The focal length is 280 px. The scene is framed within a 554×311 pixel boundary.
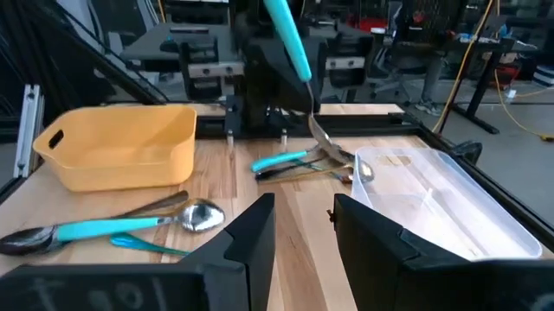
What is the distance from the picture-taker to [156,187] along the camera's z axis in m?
0.42

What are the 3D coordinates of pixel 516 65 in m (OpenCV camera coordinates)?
(2.877, -1.108, 3.427)

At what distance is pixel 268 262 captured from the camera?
8.4 cm

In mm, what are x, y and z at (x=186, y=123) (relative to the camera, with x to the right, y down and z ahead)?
(-170, -55, 498)

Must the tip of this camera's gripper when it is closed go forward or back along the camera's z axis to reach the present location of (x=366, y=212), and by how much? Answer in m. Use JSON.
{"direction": "back", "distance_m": 0.023}

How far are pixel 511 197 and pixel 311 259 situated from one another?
0.35 metres

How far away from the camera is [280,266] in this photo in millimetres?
322

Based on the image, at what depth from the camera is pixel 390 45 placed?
2079mm

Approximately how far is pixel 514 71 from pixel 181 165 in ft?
14.18

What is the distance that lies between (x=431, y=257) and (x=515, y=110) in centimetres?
415.7

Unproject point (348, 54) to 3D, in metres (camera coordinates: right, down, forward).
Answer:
(0.066, -0.101, 0.281)

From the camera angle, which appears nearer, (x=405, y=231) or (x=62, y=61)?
(x=405, y=231)

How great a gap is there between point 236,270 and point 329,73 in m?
0.27

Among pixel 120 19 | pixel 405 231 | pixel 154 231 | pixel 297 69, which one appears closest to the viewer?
pixel 405 231

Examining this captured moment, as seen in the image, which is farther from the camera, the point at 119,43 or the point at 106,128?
the point at 119,43

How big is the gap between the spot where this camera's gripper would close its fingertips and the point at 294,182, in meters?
0.35

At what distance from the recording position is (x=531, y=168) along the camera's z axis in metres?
2.16

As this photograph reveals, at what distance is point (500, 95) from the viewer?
334.6 cm

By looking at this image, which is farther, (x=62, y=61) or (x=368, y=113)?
(x=368, y=113)

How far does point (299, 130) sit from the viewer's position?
587 millimetres

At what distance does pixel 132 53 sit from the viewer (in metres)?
0.84

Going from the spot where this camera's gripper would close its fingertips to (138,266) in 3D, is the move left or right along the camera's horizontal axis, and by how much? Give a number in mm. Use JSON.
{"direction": "left", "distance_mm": 29}

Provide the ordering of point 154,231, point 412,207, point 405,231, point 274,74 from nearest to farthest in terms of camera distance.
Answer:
point 405,231
point 274,74
point 154,231
point 412,207

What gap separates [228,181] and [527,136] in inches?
129.41

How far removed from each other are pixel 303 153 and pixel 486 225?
0.30 m

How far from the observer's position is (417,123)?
646 millimetres

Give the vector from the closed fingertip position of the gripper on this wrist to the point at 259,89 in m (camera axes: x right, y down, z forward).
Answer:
(-0.031, -0.077, 0.142)
